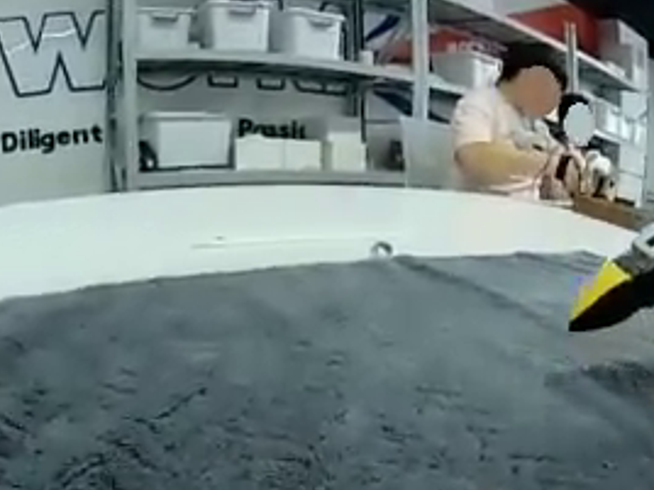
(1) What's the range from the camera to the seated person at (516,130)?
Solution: 1695 mm
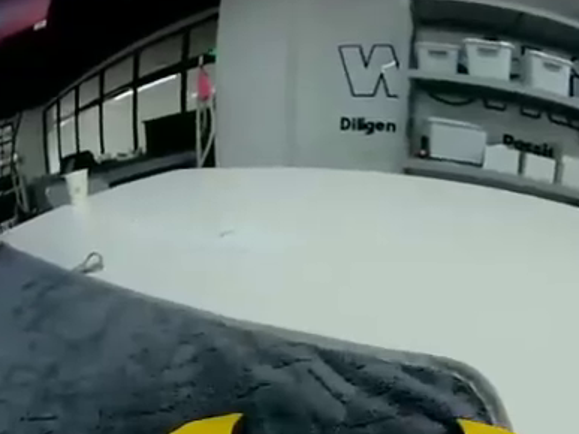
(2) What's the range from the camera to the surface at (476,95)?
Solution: 1956 mm
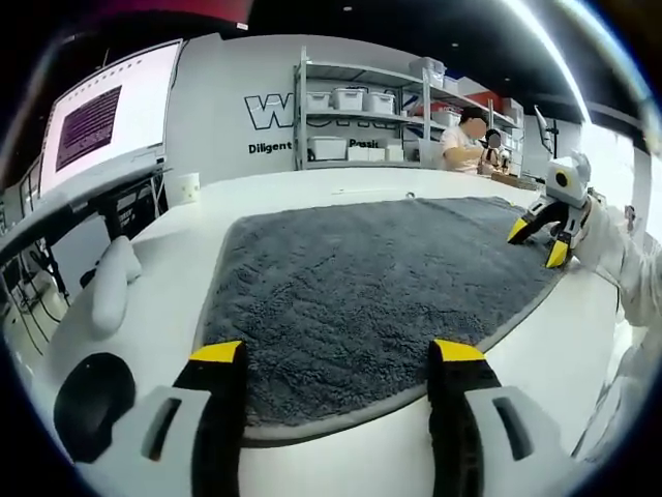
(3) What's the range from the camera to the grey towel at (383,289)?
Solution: 172 mm
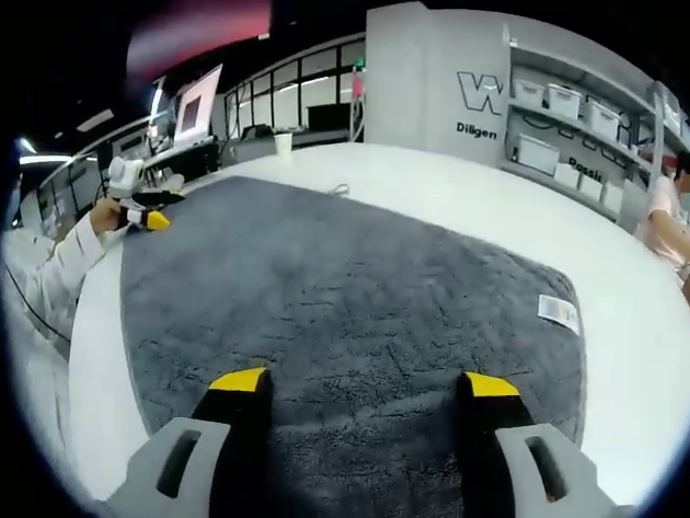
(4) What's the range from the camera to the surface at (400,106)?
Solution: 2242 mm
